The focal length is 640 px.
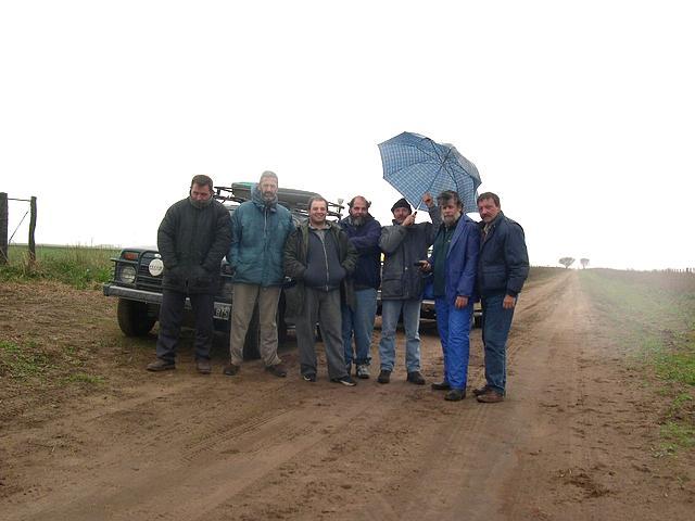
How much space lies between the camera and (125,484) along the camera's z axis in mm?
3715

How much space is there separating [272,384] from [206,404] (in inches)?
41.3

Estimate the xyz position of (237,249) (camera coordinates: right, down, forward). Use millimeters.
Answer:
(-1190, -123, 6918)

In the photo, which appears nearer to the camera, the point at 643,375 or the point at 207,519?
the point at 207,519

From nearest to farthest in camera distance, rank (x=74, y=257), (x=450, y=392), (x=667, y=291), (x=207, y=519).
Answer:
(x=207, y=519)
(x=450, y=392)
(x=74, y=257)
(x=667, y=291)

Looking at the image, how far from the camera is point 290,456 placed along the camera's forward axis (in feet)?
14.2

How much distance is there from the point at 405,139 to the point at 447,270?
157cm

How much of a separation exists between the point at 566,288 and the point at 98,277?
28.4 metres

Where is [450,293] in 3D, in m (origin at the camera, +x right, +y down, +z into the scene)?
(1.04, 0.34, 6.48)

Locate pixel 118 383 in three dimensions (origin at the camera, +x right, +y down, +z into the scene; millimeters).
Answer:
(-2204, 1188, 6176)

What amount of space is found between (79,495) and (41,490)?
241 millimetres

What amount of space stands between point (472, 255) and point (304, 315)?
187 cm

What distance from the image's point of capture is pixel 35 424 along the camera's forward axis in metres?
4.77

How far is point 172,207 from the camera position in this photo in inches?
268

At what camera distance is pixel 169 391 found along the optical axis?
6.01 meters

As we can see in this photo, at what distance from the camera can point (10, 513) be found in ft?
10.7

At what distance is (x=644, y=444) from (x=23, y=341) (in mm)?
6390

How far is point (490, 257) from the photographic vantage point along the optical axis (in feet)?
20.4

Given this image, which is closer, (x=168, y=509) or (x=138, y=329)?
(x=168, y=509)

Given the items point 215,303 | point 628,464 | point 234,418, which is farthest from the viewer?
point 215,303

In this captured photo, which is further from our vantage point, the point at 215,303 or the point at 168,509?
the point at 215,303

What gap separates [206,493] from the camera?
3619mm

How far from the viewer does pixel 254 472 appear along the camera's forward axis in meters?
3.99
